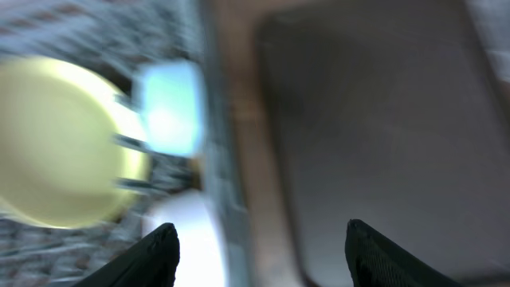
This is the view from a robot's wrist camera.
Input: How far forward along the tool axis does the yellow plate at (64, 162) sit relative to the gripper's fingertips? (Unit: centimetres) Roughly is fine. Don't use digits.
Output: nineteen centimetres
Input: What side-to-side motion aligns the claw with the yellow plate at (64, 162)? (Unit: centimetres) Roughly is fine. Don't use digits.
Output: twenty-two centimetres left
